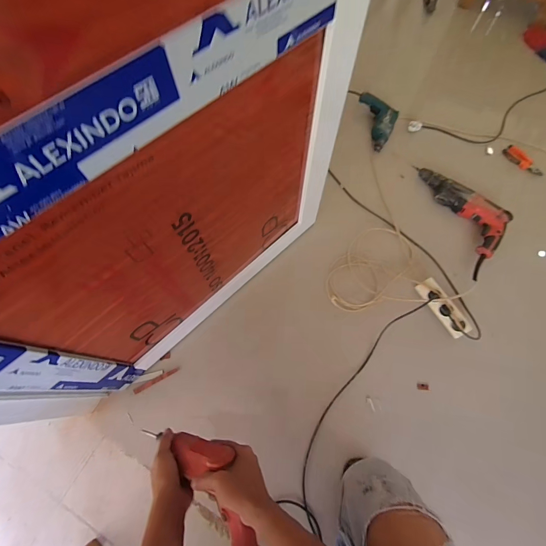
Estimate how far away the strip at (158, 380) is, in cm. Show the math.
Opposite edges: (133, 392), (179, 367)
Real size ≈ 15.0 cm
Apparent size = √((179 − 133)² + (392 − 367)²) = 52 px
Focal length ≈ 310 px
Distance = focal length × real size ÷ apparent size = 310 × 15.0 ÷ 52 = 89.4 cm
